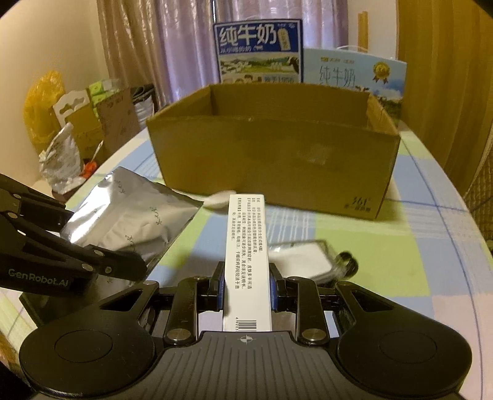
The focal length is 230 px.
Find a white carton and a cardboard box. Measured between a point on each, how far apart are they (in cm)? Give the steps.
White carton: at (247, 286), depth ~ 11.3 cm
Cardboard box: at (317, 147), depth ~ 24.5 cm
Gap in the image plane ~ 13.7 cm
Depth gap = 24.5 - 11.3 = 13.2 cm
Straight-line distance = sqrt(gap in the image plane**2 + depth gap**2) = sqrt(13.7**2 + 13.2**2) = 19.0 cm
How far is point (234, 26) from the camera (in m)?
0.439
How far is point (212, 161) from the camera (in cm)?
30.9
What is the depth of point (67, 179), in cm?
90.7
